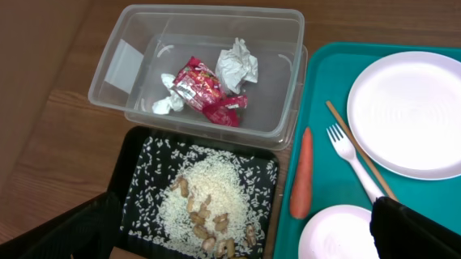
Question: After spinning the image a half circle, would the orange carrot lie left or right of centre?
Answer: left

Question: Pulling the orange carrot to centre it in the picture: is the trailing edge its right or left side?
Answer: right

